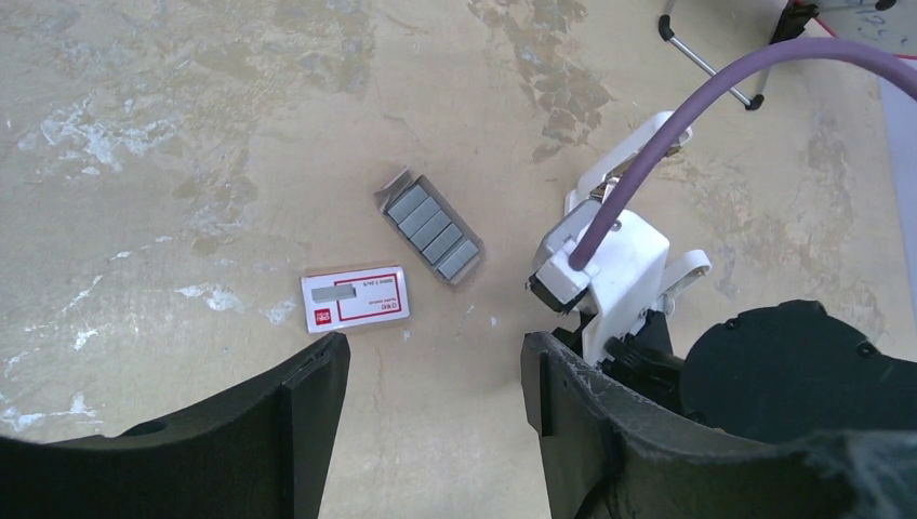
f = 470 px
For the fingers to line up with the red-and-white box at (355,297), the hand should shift 6.6cm left.
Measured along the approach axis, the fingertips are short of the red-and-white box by 11.1cm.
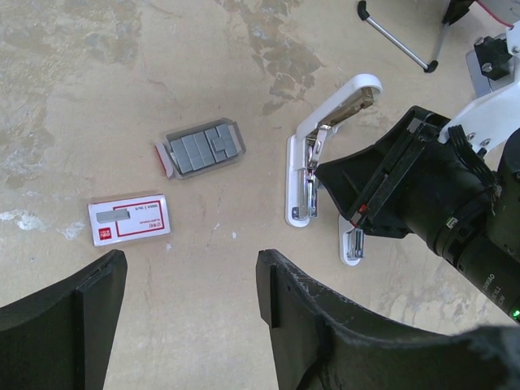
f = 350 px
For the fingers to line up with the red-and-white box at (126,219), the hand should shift 7.0cm left.
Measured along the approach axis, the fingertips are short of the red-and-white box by 11.3cm.
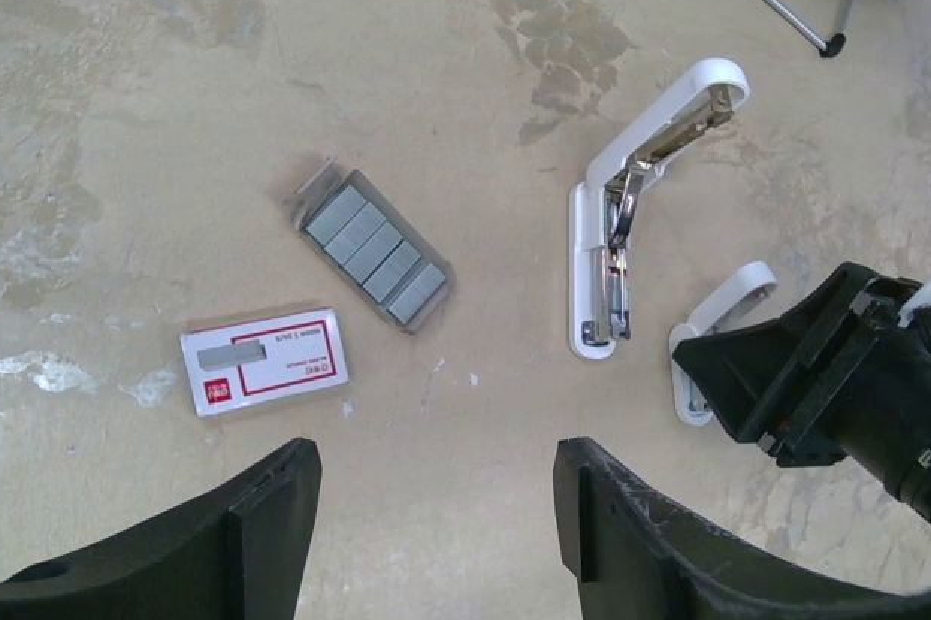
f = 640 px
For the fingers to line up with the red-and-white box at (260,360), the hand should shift 9.0cm left.
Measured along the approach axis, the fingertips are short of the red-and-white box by 10.7cm.
